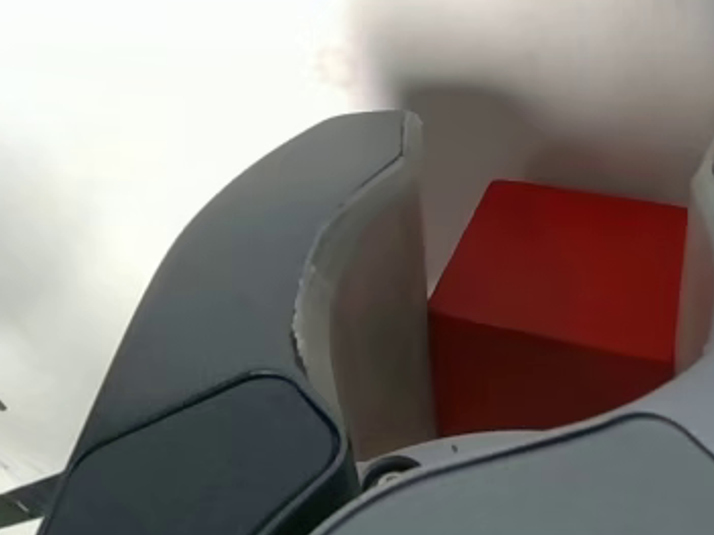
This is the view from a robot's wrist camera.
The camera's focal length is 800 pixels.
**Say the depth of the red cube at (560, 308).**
12.6cm

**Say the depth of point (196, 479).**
7.0cm

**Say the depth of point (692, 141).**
13.9cm

